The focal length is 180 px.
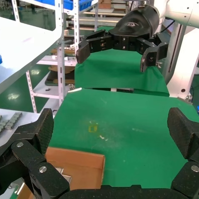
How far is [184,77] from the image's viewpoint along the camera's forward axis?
1.88 metres

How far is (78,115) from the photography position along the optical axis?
2.417 feet

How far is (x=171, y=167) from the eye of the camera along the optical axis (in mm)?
543

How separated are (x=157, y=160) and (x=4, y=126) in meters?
0.66

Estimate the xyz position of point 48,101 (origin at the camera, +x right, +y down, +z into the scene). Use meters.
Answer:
(-0.583, 0.022, 2.047)

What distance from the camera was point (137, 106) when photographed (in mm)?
811

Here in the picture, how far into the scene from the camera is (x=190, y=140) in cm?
12.0

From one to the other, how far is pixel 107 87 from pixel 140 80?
0.26 metres

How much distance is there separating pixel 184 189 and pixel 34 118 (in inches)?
34.62

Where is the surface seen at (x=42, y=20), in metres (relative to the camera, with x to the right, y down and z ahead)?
(-1.391, -1.931, 4.419)

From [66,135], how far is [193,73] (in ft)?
5.57

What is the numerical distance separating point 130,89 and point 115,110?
30.30 inches

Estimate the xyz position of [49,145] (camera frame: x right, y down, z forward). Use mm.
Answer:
(-163, 152, 589)

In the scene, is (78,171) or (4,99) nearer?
(78,171)

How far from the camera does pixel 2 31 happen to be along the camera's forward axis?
0.66 m

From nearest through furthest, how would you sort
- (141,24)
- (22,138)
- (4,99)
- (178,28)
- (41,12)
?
(22,138), (141,24), (178,28), (4,99), (41,12)

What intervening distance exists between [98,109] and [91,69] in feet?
2.30

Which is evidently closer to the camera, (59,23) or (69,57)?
(59,23)

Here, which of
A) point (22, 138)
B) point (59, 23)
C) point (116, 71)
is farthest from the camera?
point (116, 71)

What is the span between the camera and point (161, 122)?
0.72 m

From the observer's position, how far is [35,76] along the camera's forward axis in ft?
8.68

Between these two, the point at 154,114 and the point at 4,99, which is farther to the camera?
the point at 4,99

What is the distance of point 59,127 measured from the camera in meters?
0.67
